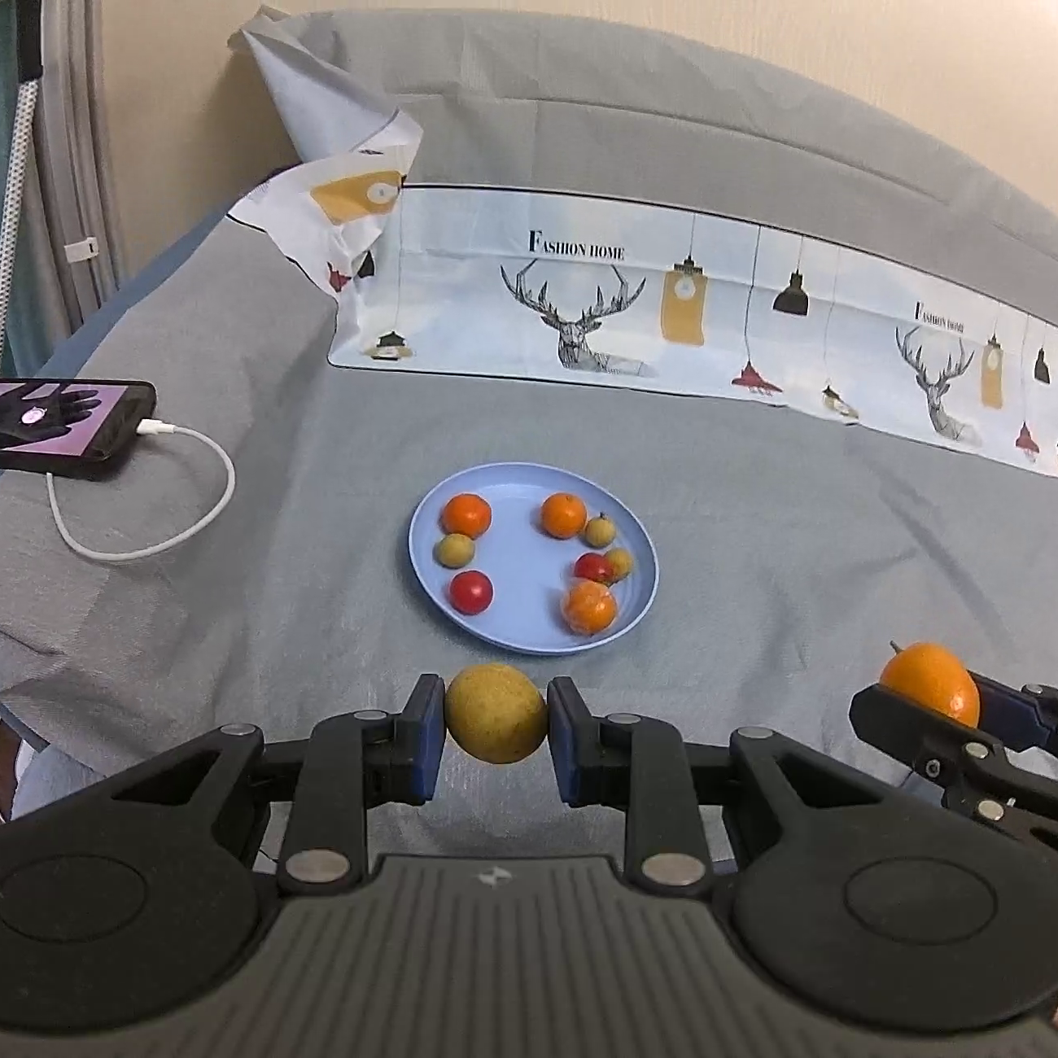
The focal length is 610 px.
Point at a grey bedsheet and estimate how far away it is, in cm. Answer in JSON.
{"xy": [802, 520], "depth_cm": 56.9}
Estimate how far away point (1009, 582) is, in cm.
53.9
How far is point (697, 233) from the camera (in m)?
0.70
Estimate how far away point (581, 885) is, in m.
0.06
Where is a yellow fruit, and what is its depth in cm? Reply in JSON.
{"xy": [494, 711], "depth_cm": 12.8}
